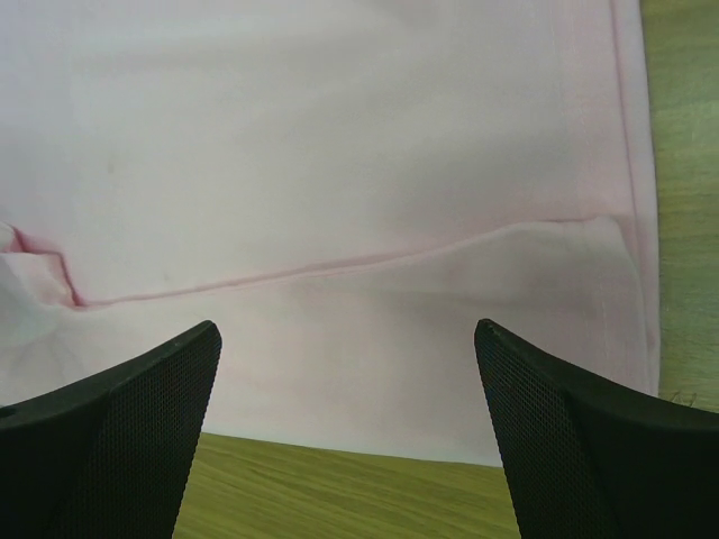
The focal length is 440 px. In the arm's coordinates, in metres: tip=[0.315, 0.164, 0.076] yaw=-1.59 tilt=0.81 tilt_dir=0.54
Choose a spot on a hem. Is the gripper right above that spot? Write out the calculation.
Hem: pixel (371, 266)
Where the gripper would land: (415, 289)
Error right in the picture ~ -0.023 m
Error up in the picture ~ 0.009 m
Picture right, in the arm's axes = (cos(yaw), sin(yaw)) = (cos(-1.59), sin(-1.59)) = (-0.019, -1.000)
Picture up, in the arm's axes = (-sin(yaw), cos(yaw)) = (1.000, -0.019)
Move = error right * picture right + error up * picture up = -0.023 * (-0.019, -1.000) + 0.009 * (1.000, -0.019) = (0.009, 0.023) m
New position = tip + move = (0.315, 0.164) + (0.009, 0.023) = (0.324, 0.187) m
Length of the move = sqrt(0.009**2 + 0.023**2) = 0.025 m
Lined up (within 0.02 m)? 0.025 >= 0.02, so no
